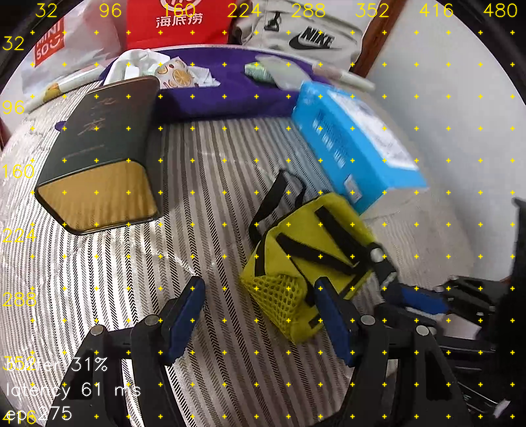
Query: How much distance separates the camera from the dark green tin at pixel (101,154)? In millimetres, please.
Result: Approximately 74 mm.
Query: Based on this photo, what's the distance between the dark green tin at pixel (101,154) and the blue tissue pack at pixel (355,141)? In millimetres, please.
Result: Close to 175 mm.
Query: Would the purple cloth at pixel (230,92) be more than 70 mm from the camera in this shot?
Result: Yes.
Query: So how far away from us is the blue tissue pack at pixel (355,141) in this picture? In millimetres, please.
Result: I'd say 141 mm.
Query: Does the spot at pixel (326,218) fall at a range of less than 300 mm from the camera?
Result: Yes.
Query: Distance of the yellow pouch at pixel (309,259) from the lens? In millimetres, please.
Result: Looks like 132 mm.
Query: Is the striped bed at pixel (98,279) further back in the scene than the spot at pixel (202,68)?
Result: No.
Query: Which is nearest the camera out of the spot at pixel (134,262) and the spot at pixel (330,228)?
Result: The spot at pixel (134,262) is nearer.
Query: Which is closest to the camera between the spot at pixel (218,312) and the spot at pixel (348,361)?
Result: The spot at pixel (348,361) is nearer the lens.
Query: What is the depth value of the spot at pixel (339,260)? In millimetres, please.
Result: 134 mm or so.
